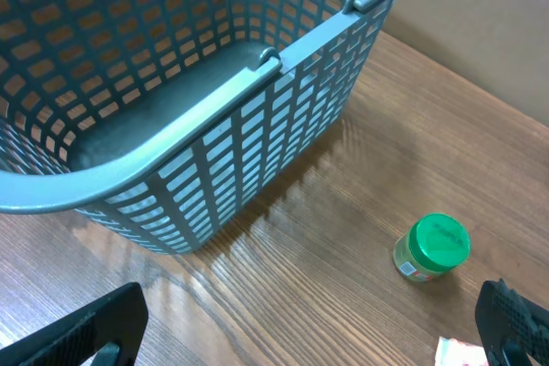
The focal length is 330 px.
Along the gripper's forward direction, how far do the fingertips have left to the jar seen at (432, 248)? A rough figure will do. About 23 cm.
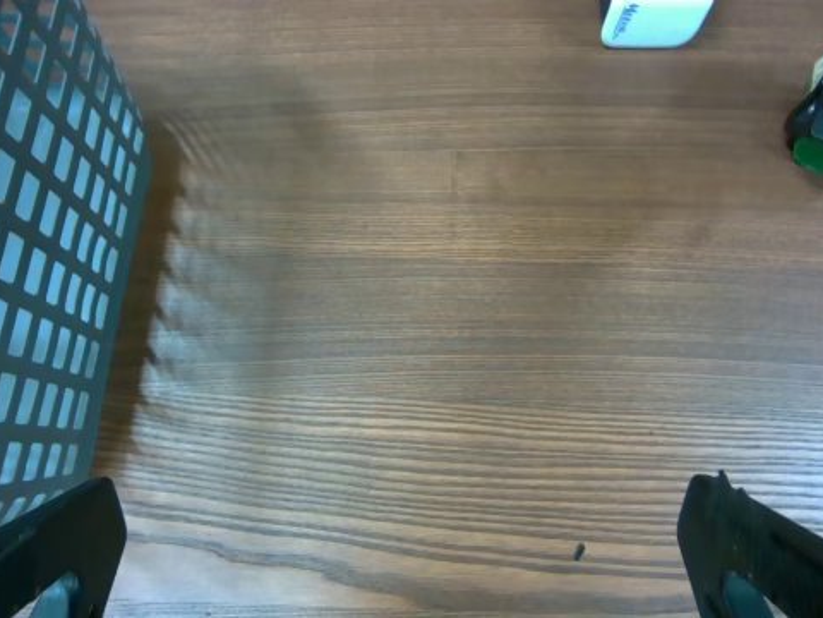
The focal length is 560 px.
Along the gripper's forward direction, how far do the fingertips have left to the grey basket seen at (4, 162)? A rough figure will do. About 22 cm.
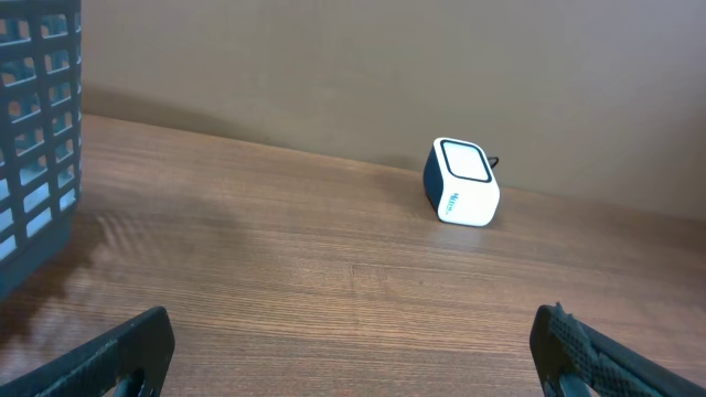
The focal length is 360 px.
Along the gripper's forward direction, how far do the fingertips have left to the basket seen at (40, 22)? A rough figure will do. About 17 cm.
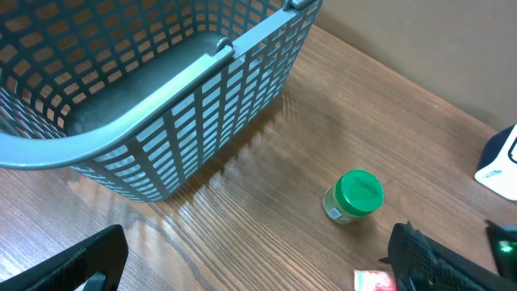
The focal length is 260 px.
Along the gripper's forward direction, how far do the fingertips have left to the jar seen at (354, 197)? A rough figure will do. About 23 cm.
